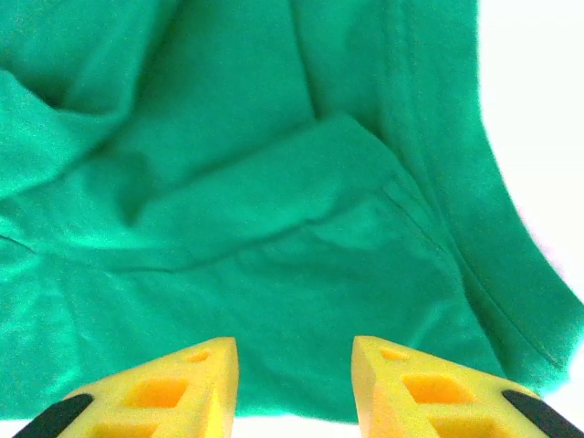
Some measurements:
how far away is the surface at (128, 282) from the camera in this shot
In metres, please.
Estimated at 0.164 metres.
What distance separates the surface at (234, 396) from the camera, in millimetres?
I'd say 91 millimetres.
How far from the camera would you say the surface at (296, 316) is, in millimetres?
Looks like 145 millimetres.
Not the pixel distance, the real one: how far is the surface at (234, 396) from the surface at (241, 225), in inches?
Best guess: 2.4 inches.
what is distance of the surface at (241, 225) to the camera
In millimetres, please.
Somewhere near 134 millimetres.
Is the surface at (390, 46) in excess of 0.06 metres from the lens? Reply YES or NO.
YES
